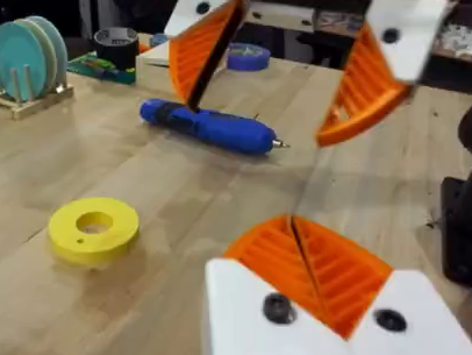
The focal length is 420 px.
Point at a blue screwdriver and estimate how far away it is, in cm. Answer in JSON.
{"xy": [208, 127], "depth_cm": 58.3}
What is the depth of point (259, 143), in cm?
56.0
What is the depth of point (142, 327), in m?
0.344
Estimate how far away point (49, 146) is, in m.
0.580
